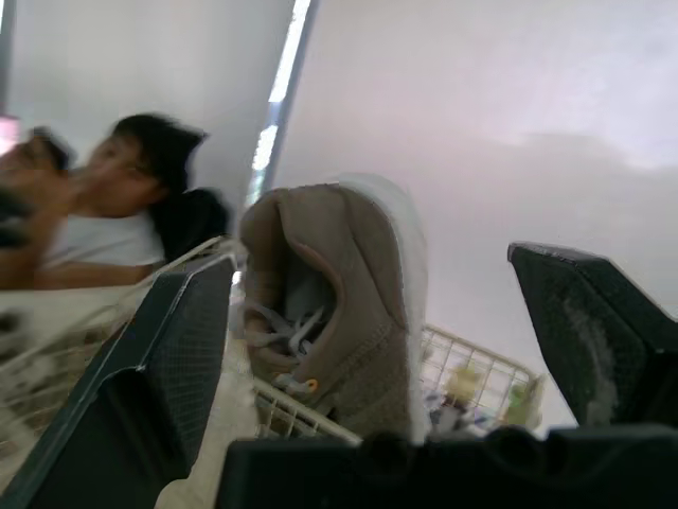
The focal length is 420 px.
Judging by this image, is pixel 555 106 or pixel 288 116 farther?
pixel 288 116

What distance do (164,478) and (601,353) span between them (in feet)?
0.257

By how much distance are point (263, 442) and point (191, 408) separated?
2.7 centimetres

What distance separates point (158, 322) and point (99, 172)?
96.0 centimetres

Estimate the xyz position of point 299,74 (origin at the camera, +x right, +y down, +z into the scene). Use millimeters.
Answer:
(-99, -440, 1005)

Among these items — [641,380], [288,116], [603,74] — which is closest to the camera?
[641,380]

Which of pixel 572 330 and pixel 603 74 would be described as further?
pixel 603 74

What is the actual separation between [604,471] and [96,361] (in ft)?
0.231

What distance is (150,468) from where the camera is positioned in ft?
0.223

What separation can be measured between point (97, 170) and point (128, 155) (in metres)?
0.075

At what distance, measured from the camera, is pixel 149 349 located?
0.063 m

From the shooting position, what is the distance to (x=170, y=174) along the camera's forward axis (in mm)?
896

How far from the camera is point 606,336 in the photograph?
0.068 m

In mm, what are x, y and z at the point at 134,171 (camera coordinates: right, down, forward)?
(-442, -181, 882)

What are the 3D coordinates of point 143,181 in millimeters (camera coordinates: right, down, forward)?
(-425, -159, 891)

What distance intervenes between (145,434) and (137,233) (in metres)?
0.968

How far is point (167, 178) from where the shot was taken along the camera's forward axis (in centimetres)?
90.1

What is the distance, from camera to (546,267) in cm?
8.6

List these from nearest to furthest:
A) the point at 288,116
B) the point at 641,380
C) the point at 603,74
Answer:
the point at 641,380, the point at 603,74, the point at 288,116

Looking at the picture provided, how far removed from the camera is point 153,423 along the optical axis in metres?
0.066

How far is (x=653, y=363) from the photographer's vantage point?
6.0 cm

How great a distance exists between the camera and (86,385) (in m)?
0.060

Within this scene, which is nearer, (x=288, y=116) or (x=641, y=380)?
(x=641, y=380)
